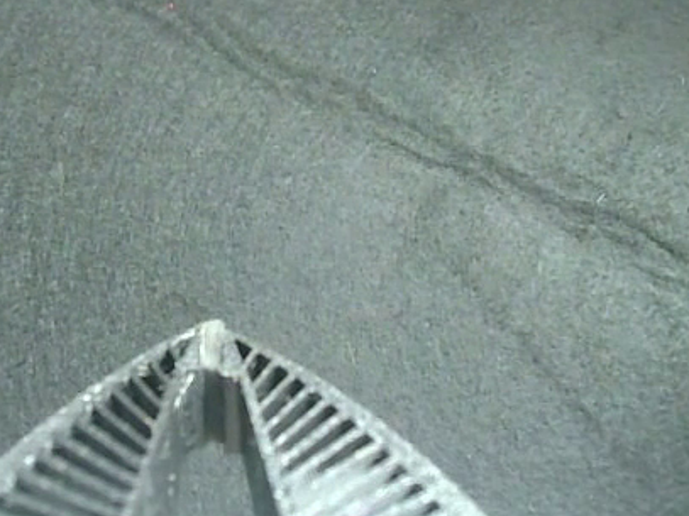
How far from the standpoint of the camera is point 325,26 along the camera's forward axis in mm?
280

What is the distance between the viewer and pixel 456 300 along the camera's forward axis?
8.24 inches

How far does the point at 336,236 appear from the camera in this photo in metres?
0.222

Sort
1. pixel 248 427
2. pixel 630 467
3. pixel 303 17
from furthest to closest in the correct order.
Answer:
1. pixel 303 17
2. pixel 630 467
3. pixel 248 427

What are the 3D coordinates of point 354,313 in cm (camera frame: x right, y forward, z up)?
(0.3, 20.8, -1.5)

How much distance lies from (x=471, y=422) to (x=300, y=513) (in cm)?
11.1

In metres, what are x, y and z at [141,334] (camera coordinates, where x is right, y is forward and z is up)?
(-0.057, 0.210, -0.021)

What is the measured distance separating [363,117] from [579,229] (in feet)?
0.251

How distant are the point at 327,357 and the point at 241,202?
6.1cm

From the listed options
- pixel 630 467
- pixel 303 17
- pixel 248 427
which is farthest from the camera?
pixel 303 17

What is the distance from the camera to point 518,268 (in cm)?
21.4

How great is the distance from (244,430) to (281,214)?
128 mm

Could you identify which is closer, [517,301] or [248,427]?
[248,427]

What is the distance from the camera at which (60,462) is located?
8.9 centimetres

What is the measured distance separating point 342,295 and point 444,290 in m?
0.028

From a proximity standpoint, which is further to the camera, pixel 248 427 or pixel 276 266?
pixel 276 266

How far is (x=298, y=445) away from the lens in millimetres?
96

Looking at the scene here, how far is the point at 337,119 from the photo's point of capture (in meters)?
0.250

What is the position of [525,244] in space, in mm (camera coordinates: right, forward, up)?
(51, 219, 4)

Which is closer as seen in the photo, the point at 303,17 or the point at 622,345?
the point at 622,345

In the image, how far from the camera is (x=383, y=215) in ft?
0.741

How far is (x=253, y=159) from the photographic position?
0.243m
